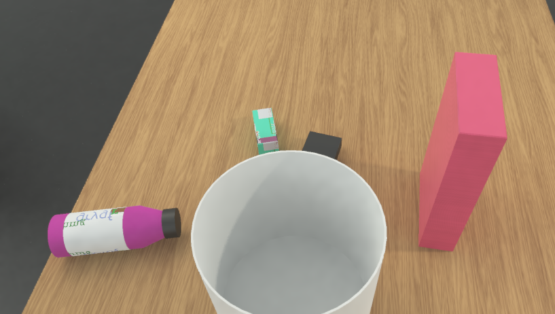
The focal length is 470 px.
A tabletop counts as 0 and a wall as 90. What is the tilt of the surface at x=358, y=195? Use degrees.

90 degrees.

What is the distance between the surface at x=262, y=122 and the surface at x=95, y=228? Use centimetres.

22 cm.

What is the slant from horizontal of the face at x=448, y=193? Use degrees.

90 degrees.

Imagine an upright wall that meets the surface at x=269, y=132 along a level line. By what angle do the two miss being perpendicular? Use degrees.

0 degrees.

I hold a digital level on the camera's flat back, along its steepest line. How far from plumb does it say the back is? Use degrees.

51 degrees.

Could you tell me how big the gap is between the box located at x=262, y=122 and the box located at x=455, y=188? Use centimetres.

16 cm.

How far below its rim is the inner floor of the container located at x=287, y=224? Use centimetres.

13 cm.

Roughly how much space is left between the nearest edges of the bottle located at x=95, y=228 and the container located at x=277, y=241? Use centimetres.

6 cm.

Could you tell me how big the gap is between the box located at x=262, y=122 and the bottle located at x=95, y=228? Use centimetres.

11 cm.

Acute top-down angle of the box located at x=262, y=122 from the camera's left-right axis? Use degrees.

82 degrees.

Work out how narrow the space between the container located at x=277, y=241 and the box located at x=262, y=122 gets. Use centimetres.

11 cm.

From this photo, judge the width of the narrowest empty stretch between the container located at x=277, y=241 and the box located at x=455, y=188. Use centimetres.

7 cm.

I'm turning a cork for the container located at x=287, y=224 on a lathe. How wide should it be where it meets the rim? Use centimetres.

13 cm.

